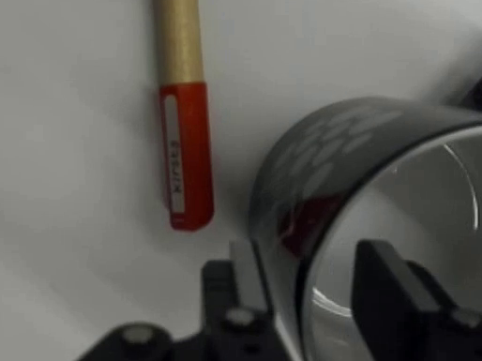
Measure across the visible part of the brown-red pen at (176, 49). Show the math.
Physical size: about 1.5 cm
Endpoints: (154, 51), (200, 48)
Apparent size = sqrt((200 - 154)^2 + (51 - 48)^2) = 46 px
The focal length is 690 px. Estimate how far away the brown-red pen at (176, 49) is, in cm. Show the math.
Distance from the camera = focal length * physical size / apparent size = 690 * 1.5 / 46 = 22.5 cm
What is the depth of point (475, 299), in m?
0.225
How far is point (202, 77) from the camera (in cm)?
22.0
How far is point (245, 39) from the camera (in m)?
0.225
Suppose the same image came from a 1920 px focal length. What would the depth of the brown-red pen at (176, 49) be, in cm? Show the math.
Distance from the camera = focal length * physical size / apparent size = 1920 * 1.5 / 46 = 62.6 cm
